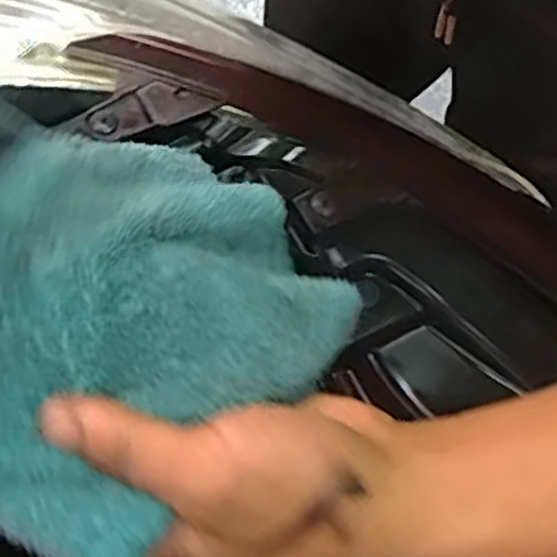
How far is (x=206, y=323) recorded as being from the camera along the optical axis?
0.279 meters

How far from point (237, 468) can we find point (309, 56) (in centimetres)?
28.1

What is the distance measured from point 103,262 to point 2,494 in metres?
0.085

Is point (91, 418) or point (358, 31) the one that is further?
point (358, 31)

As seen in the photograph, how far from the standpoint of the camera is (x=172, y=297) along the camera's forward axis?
0.907ft

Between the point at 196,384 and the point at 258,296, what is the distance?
4.7 cm

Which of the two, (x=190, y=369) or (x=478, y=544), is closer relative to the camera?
(x=478, y=544)

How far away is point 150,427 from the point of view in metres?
0.236

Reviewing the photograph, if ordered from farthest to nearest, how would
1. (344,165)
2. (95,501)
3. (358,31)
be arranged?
1. (358,31)
2. (344,165)
3. (95,501)

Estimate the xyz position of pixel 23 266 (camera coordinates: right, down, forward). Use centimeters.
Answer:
(-9.3, -0.4, 27.1)

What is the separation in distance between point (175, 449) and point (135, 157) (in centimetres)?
16.4

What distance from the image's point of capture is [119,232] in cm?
28.2

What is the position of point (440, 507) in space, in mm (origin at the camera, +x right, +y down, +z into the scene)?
(48, 68, 237)

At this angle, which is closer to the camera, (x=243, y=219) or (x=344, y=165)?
(x=243, y=219)

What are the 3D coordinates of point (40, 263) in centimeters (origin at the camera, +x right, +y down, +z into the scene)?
(-8.7, -0.6, 27.3)

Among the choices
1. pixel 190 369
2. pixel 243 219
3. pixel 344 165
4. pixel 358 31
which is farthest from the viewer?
pixel 358 31

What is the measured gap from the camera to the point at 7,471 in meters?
0.232

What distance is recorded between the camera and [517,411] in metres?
0.263

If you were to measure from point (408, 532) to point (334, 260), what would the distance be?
180 mm

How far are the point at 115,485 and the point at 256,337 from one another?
0.074 meters

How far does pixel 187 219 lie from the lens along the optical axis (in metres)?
0.307

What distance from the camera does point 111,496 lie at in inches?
9.25

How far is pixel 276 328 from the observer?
287 mm
